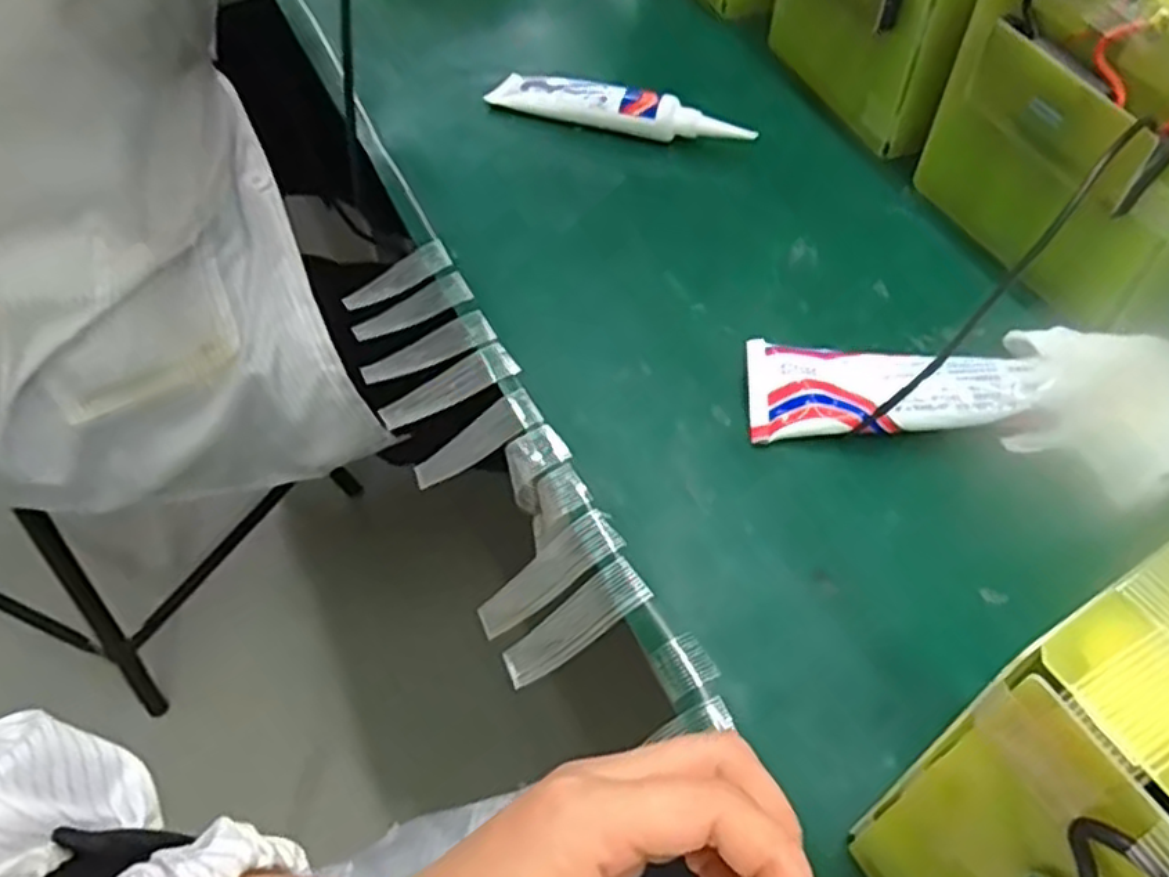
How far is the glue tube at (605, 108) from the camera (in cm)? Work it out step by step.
Edges: (498, 84), (759, 136)
Physical span ~ 15.4 cm
Span in the image = sqrt((759 - 498)**2 + (136 - 84)**2) = 266 px
Focal length ~ 870 px
Distance from the camera = focal length * physical span / span in the image = 870 * 15.4 / 266 = 50.4 cm
